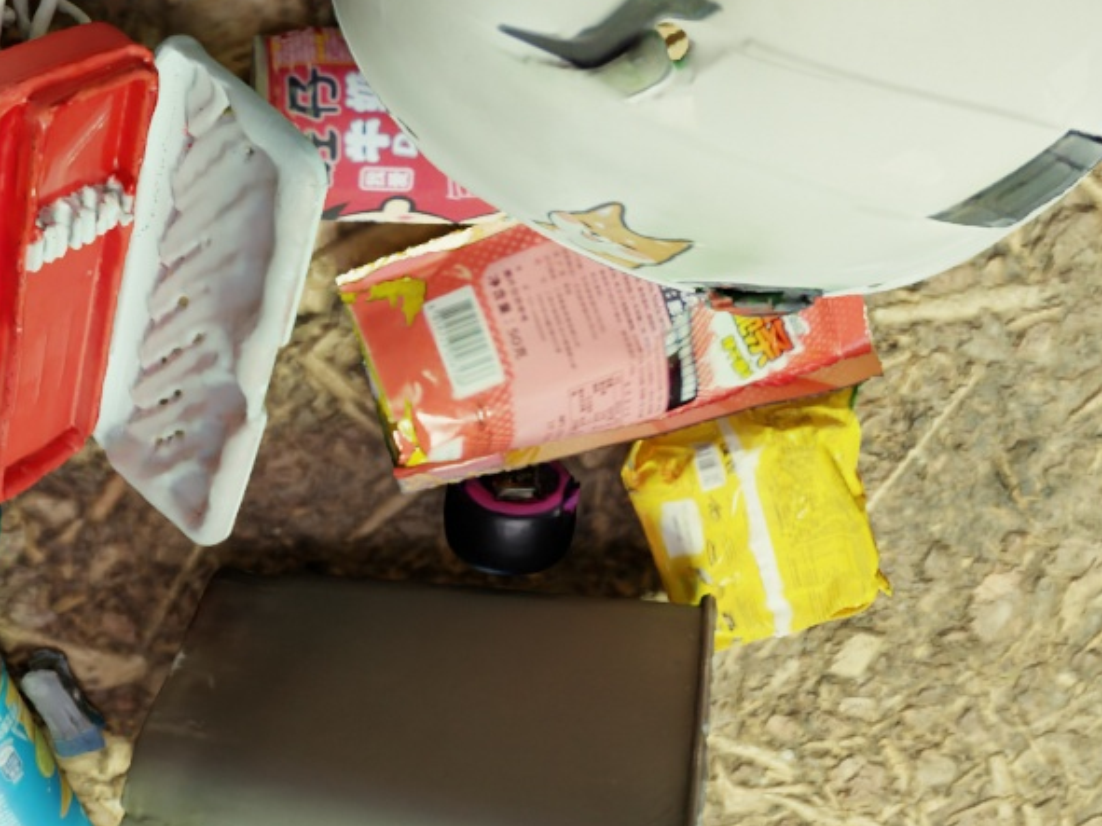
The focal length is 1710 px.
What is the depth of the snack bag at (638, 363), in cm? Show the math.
Edges: (382, 421), (865, 300)
Physical size ≈ 19.6 cm
Size in the image = √((865 − 382)² + (421 − 300)²) = 498 px
Depth = focal length × physical size ÷ size in the image = 1710 × 19.6 ÷ 498 = 67.3 cm
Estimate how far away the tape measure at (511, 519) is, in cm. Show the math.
Edges: (443, 519), (577, 519)
Physical size ≈ 5.6 cm
Size in the image = 577 − 443 = 134 px
Depth = focal length × physical size ÷ size in the image = 1710 × 5.6 ÷ 134 = 71.5 cm
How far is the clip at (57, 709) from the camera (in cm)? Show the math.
Edges: (34, 651), (90, 754)
Physical size ≈ 5.3 cm
Size in the image = √((90 − 34)² + (754 − 651)²) = 117 px
Depth = focal length × physical size ÷ size in the image = 1710 × 5.3 ÷ 117 = 77.5 cm
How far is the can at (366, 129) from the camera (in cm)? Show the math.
Edges: (262, 35), (427, 224)
Physical size ≈ 8.8 cm
Size in the image = √((427 − 262)² + (224 − 35)²) = 251 px
Depth = focal length × physical size ÷ size in the image = 1710 × 8.8 ÷ 251 = 60.0 cm
